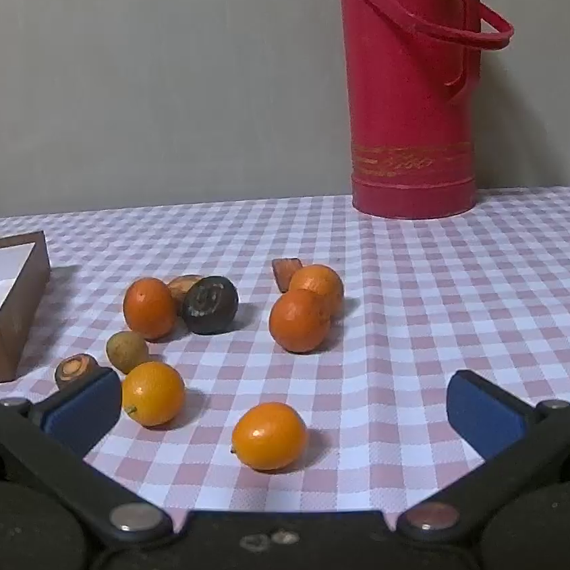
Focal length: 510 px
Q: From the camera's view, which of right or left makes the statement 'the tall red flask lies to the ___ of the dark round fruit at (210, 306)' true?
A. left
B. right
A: B
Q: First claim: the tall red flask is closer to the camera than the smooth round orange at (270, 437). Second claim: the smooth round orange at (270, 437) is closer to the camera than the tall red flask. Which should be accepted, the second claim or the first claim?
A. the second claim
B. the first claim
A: A
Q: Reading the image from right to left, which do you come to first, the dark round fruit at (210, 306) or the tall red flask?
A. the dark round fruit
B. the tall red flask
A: B
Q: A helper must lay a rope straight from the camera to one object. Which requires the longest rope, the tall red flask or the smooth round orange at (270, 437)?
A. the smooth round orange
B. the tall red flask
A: B
